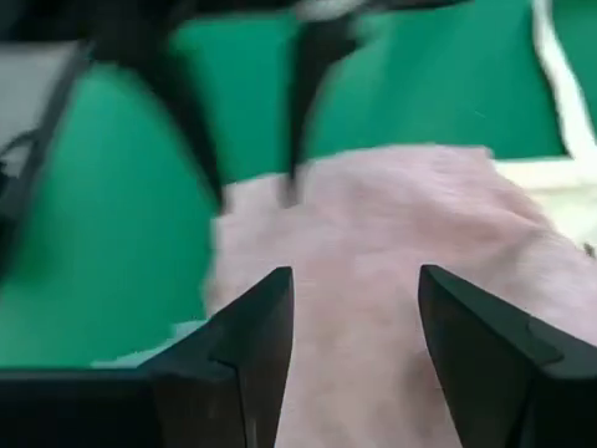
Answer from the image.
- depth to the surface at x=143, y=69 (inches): 5.6
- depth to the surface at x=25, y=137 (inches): 13.3
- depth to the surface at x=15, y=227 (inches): 11.8
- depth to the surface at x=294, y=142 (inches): 6.6
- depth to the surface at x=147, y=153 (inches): 13.1
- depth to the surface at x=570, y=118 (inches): 13.4
